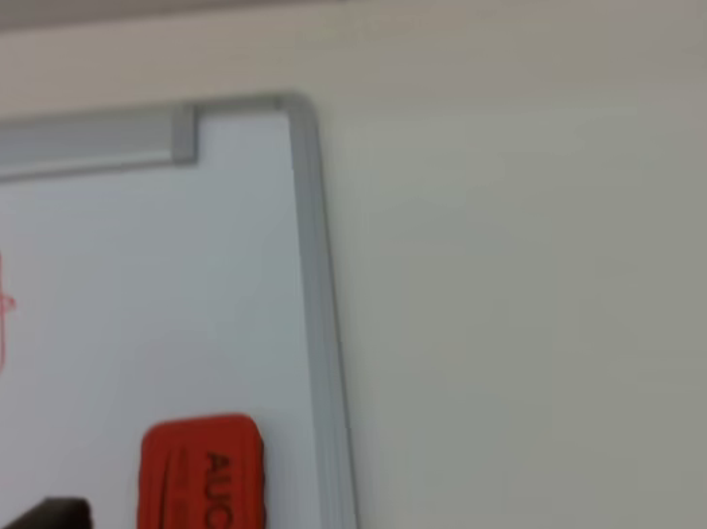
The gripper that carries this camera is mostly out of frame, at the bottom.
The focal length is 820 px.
the eraser near x=204, y=525 depth along approach from the gripper tips:
202mm
left or right from the gripper to the eraser near x=204, y=525:
left
